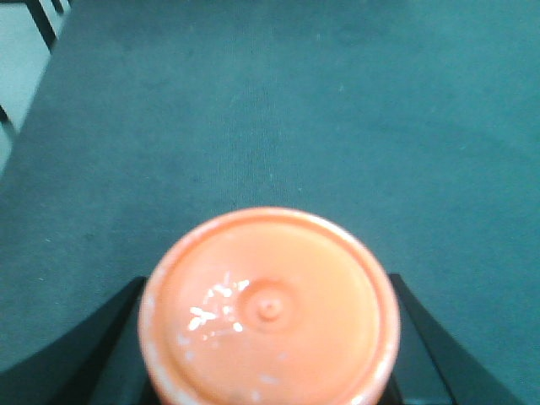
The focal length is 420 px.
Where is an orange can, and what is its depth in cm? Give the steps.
Location: (268, 307)
Opposite edges: (141, 306), (396, 306)
Size in the image = 396 - 141 = 255 px
Actual size ≈ 5.2 cm
Distance from the camera = focal length × actual size / size in the image = 420 × 5.2 / 255 = 8.6 cm
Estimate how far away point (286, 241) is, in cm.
9.4
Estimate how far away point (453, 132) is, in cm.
52.0
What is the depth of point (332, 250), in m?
0.093
